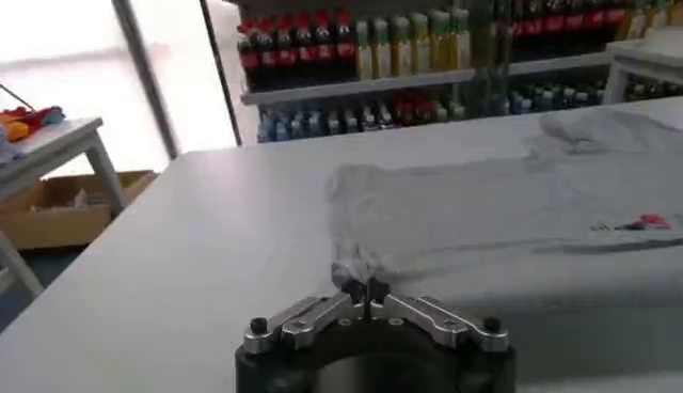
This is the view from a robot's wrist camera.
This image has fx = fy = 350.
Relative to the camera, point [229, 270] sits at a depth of 35.1 cm.
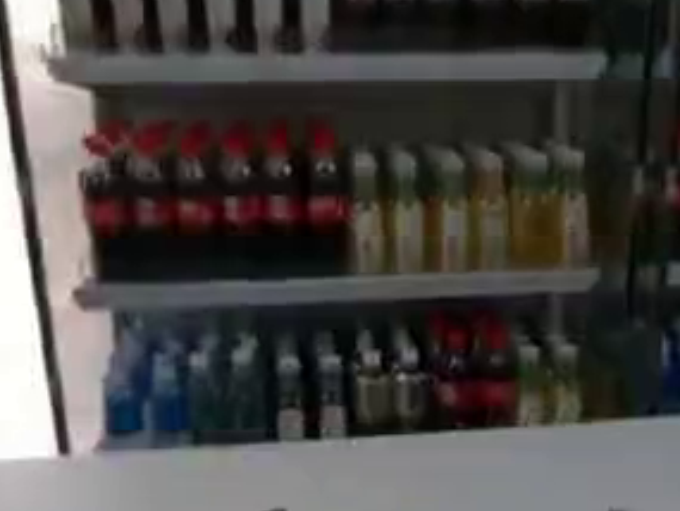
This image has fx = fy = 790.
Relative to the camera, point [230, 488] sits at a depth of 53.2 cm.
